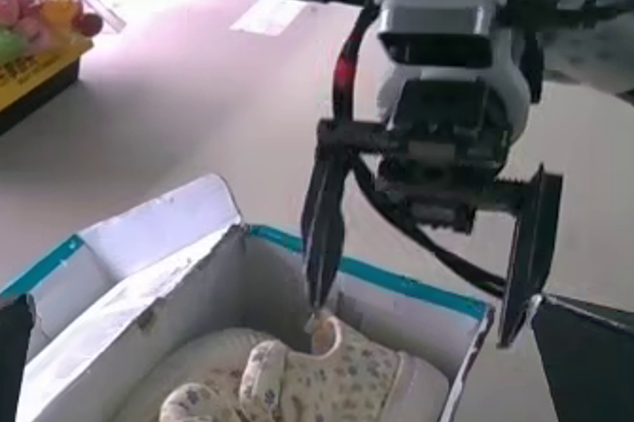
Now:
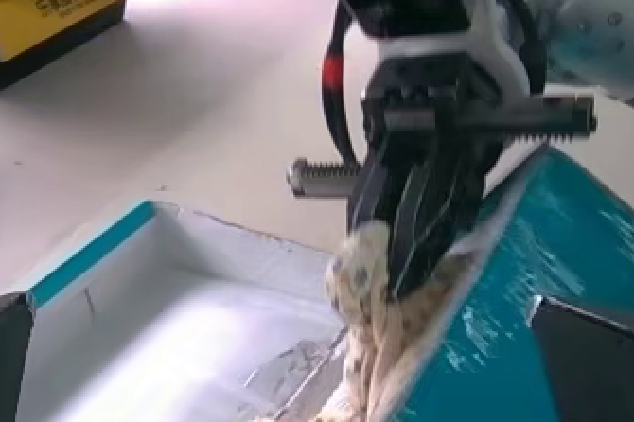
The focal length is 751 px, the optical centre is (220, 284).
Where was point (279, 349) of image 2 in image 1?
hidden
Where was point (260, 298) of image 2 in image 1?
hidden
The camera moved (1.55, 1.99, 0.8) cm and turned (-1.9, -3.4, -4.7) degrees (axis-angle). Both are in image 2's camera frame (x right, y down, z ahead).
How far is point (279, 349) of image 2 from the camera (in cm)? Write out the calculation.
In image 1: hidden, so can't triangulate
Estimated depth ≈ 38.9 cm
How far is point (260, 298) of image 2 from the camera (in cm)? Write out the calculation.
In image 1: hidden, so can't triangulate
Estimated depth ≈ 41.7 cm
